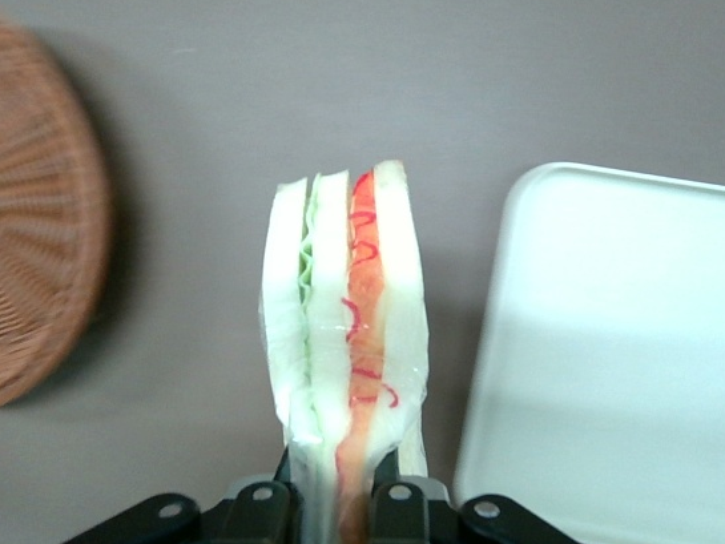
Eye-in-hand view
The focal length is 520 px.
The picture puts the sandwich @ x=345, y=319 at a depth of one hundred forty-six millimetres.
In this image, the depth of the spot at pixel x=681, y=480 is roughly three hundred fifty millimetres.
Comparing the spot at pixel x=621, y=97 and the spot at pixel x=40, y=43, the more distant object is the spot at pixel x=40, y=43.
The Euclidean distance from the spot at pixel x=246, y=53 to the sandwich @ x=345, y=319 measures two hundred eighty-three millimetres.
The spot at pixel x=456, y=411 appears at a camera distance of three hundred seventy-one millimetres.
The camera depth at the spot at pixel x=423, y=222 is three hundred sixty millimetres.
